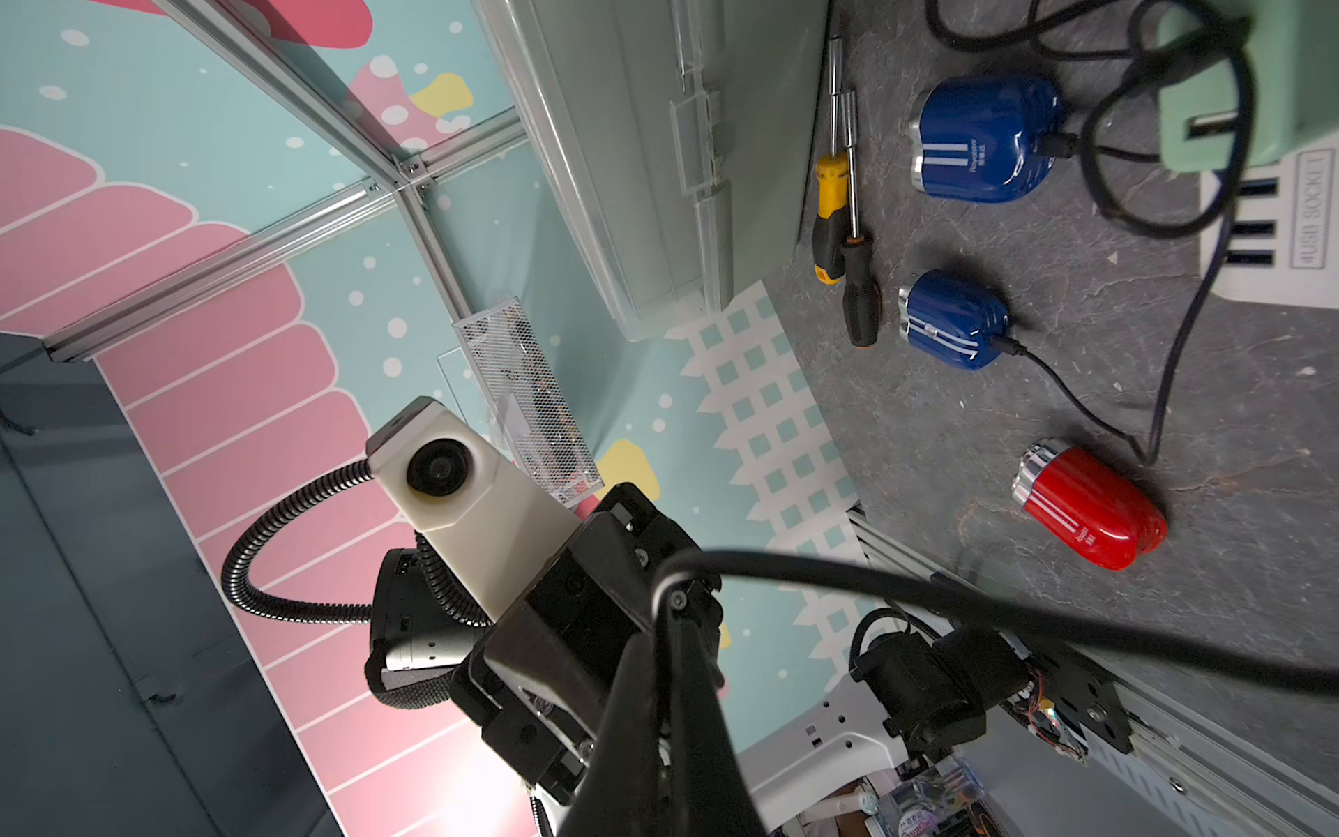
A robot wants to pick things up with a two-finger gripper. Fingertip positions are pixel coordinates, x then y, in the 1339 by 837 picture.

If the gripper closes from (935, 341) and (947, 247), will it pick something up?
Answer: Yes

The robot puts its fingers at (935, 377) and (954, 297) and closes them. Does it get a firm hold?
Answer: No

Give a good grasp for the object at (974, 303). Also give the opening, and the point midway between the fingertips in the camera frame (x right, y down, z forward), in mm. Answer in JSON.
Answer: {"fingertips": [[911, 266], [1003, 361]], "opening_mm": 90, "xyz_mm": [208, -62, 328]}

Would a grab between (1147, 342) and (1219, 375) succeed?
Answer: Yes

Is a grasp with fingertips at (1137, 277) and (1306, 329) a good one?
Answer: Yes

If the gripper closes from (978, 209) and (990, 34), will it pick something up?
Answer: Yes

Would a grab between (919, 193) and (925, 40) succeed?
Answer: No

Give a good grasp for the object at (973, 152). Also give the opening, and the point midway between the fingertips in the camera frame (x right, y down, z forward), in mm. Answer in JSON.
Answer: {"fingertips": [[1013, 210], [1033, 40]], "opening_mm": 74, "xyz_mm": [180, -125, 231]}

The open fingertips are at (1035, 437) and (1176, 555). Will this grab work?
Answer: Yes

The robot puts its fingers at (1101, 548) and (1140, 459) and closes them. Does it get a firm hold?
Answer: Yes

